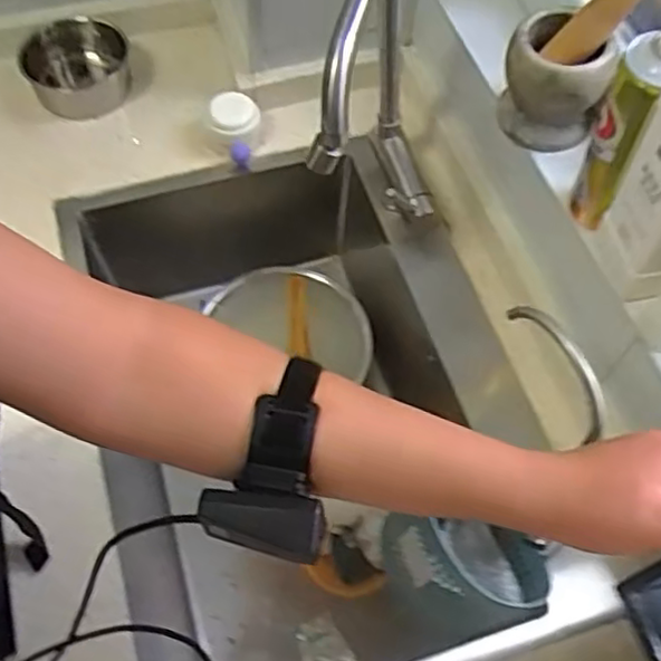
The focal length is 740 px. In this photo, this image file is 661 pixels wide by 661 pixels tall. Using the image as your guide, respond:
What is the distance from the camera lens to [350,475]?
1.387 ft

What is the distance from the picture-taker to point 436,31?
0.926 metres

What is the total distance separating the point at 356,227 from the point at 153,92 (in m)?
0.329

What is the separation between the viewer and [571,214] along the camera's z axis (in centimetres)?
74.7

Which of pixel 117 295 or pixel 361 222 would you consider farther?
pixel 361 222

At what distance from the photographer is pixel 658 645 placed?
537 millimetres

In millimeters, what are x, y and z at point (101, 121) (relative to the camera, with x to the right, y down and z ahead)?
(-292, -267, 953)

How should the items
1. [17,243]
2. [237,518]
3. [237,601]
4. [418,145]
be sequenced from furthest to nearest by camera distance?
1. [418,145]
2. [237,601]
3. [237,518]
4. [17,243]

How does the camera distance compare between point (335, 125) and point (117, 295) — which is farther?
point (335, 125)

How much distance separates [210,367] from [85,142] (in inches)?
25.07

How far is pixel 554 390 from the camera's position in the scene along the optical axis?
2.637 ft

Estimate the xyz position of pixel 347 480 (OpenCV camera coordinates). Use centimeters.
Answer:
(1.0, 8.6, 42.5)

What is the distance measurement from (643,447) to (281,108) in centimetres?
71.8

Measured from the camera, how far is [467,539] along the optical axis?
717mm

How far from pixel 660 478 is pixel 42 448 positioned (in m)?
0.577

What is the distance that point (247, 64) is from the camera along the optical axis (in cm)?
95.3

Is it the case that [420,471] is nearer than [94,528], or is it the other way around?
[420,471]

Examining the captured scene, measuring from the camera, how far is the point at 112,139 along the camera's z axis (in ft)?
3.115

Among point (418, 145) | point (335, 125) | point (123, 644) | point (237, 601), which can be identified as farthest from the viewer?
point (418, 145)

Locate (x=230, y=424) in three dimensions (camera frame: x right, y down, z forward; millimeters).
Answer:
(-56, 53, 418)

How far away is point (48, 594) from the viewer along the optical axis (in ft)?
2.232

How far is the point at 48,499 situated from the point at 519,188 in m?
0.586
